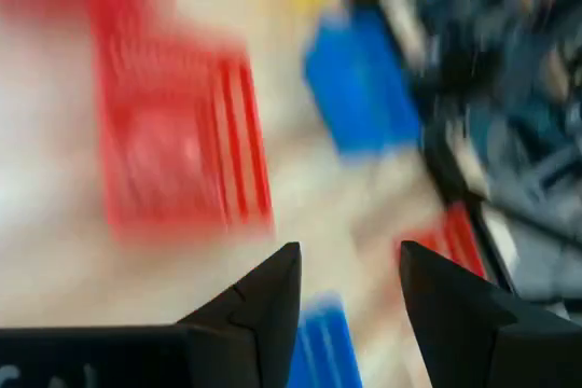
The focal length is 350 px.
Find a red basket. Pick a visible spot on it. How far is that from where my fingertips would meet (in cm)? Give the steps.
Where the fingertips would meet: at (350, 259), depth ≈ 11.0 cm
Red basket: at (176, 134), depth ≈ 29.8 cm
Ahead = object depth - fingertip depth = 29.8 - 11.0 = 18.8 cm
Right of the fingertips ≈ -13.2 cm
Down from the fingertips ≈ -7.4 cm
Total distance = √(ahead² + right² + down²) = √(18.8² + (-13.2)² + (-7.4)²) = 24.1 cm
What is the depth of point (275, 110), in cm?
38.3
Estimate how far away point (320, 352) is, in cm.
30.0
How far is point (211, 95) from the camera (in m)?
0.332
